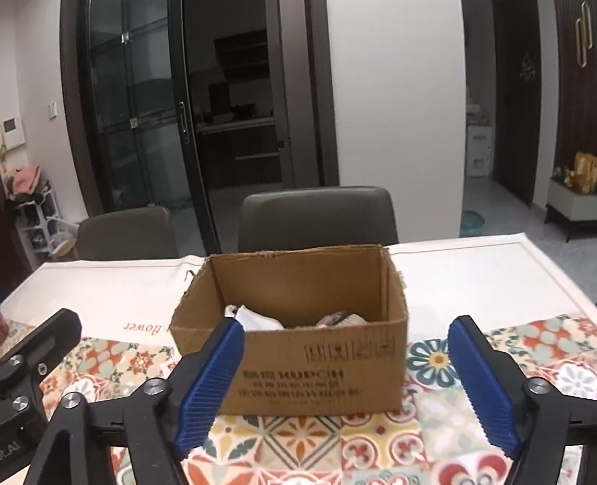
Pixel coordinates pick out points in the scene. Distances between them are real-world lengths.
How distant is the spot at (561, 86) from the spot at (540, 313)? Straight-line distance, the spot at (540, 313) to the spot at (561, 86): 231 cm.
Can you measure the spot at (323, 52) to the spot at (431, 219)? Measured point to point, the spot at (323, 52) and the spot at (431, 219) are 93 cm apart.
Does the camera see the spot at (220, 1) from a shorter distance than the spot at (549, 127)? No
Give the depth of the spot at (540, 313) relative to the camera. The image puts the spot at (540, 313) at a depth of 41 cm.
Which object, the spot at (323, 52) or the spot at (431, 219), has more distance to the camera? Out of the spot at (323, 52) and the spot at (431, 219), the one further from the camera is the spot at (431, 219).
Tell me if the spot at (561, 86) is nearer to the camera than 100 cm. No
